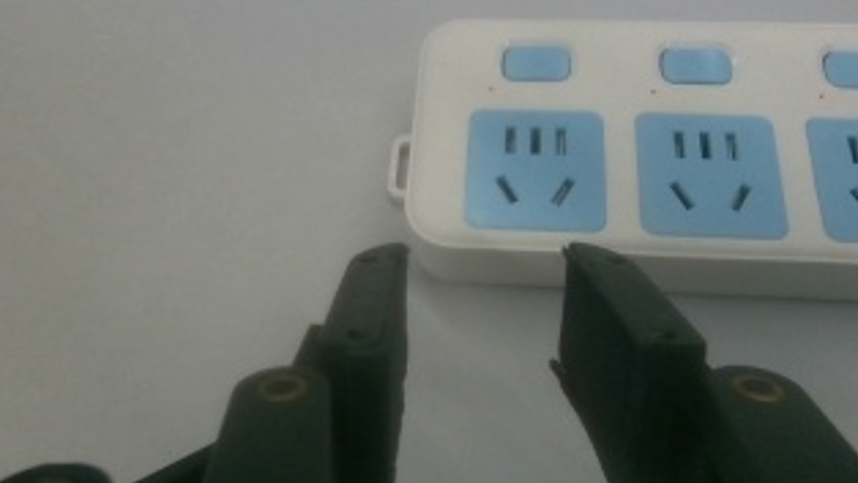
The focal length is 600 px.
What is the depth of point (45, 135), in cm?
19.9
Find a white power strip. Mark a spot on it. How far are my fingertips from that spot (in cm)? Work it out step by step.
Where the fingertips would meet: at (480, 285), depth ≈ 11.2 cm
White power strip: at (777, 156), depth ≈ 14.5 cm
Ahead = object depth − fingertip depth = 14.5 − 11.2 = 3.3 cm
Right of the fingertips ≈ 7.6 cm
Down from the fingertips ≈ -3.0 cm
Straight-line distance = √(ahead² + right² + down²) = √(3.3² + 7.6² + (-3.0)²) = 8.8 cm
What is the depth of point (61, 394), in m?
0.166
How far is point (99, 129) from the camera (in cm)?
19.8
